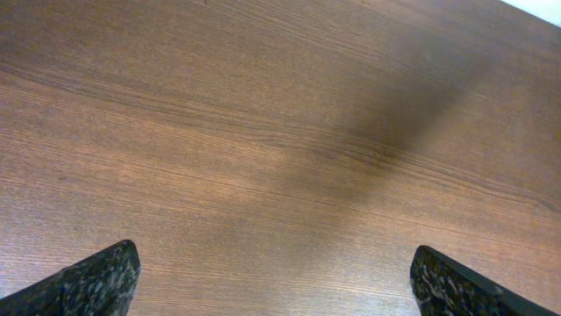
Query: Find out if the spot at (242, 107) is farther than 70 centimetres from the camera
Return a boolean.
Result: False
Query: Distance between the spot at (195, 13) and the spot at (178, 304) please
A rough figure will do.
Result: Roughly 36 centimetres
Query: Is the spot at (316, 250) more in the foreground than the spot at (178, 304)? Return a boolean.
Result: False
